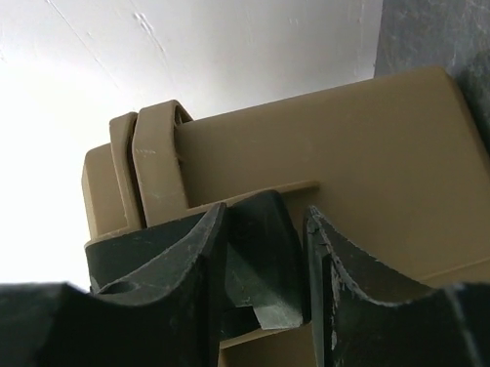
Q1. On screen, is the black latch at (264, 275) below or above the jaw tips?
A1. Below

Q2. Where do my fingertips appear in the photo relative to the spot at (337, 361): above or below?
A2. Above

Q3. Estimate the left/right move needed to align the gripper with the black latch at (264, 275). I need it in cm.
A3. Left 0.1 cm

